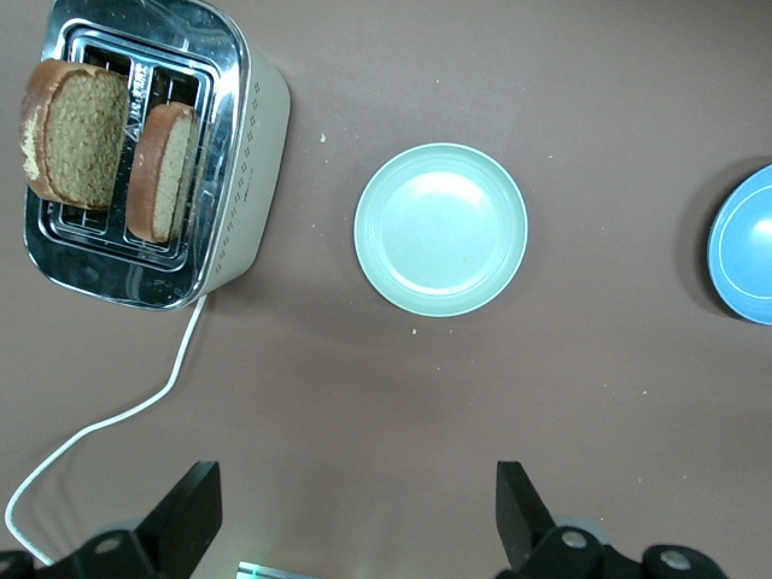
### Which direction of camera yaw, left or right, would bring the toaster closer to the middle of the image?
left

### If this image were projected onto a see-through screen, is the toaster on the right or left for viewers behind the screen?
right

